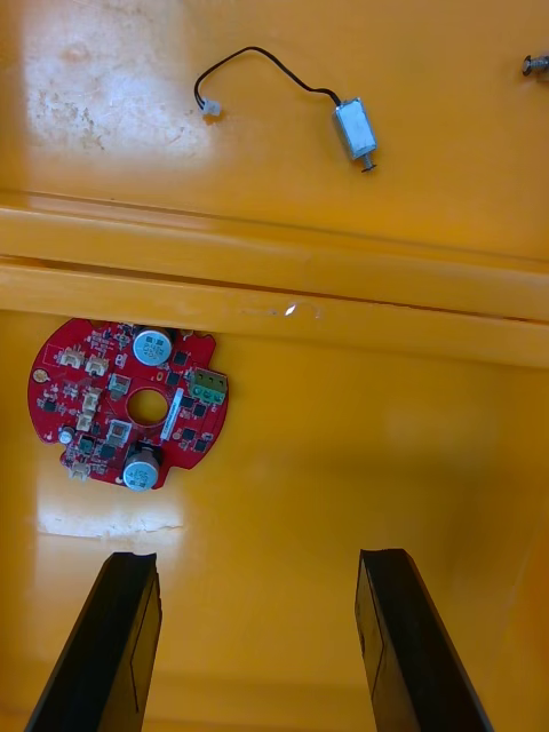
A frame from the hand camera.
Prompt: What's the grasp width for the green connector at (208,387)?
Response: 1.7 cm

